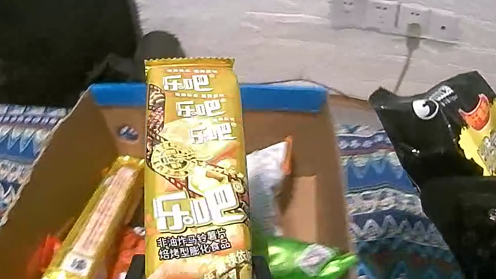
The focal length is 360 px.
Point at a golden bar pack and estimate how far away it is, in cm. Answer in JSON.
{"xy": [85, 246], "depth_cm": 24.6}
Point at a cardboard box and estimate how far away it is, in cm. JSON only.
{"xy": [19, 221], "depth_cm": 24.4}
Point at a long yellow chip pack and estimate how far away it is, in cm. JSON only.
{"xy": [197, 221], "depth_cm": 11.4}
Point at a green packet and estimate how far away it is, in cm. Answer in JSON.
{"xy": [308, 269], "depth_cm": 18.4}
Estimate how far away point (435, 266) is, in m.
0.271
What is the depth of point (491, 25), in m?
0.634
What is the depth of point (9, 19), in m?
0.498
